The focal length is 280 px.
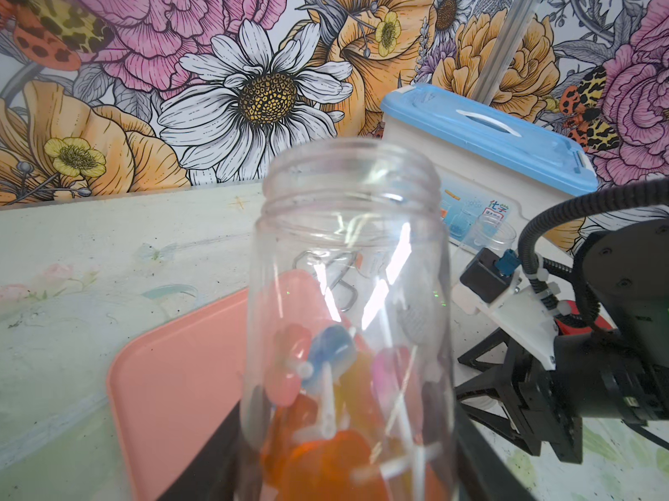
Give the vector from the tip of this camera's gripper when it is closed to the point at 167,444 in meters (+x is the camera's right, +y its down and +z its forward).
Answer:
(-0.138, 0.098, 0.142)

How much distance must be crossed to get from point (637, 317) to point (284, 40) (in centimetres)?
52.2

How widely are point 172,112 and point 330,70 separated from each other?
276mm

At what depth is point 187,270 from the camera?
368mm

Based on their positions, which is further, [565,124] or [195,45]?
[565,124]

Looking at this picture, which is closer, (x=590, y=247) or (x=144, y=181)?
(x=590, y=247)

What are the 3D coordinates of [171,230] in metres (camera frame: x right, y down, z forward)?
(-0.230, -0.027, 0.412)

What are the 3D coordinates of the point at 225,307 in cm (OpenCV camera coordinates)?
(-12.5, 6.2, 33.4)

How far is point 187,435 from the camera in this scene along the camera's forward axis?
24.4 centimetres

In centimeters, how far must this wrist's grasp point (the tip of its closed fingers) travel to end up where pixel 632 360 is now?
17.9

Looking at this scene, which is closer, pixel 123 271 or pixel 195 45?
pixel 123 271

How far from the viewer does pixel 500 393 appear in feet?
0.708

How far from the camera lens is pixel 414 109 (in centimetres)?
42.6

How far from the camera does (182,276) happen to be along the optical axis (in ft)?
1.185

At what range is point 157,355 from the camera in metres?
0.286

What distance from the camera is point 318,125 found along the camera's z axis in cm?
57.0

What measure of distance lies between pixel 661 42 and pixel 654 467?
2.056ft

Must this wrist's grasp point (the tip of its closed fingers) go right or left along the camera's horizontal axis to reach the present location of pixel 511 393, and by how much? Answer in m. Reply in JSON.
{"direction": "right", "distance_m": 0.129}

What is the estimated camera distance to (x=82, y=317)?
0.303m

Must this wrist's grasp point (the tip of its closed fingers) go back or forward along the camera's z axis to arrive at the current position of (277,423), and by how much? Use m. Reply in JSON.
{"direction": "back", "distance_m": 0.044}

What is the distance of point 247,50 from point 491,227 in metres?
0.469

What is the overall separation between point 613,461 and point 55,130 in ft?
2.507

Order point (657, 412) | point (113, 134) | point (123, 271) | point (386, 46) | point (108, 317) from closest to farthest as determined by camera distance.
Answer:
point (657, 412) < point (108, 317) < point (123, 271) < point (113, 134) < point (386, 46)

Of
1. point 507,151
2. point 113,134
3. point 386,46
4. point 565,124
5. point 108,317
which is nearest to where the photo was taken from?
point 108,317

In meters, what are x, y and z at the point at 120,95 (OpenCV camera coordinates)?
(-0.293, -0.200, 0.396)

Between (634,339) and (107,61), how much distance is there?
22.51 inches

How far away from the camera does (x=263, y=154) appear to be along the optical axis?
1.814ft
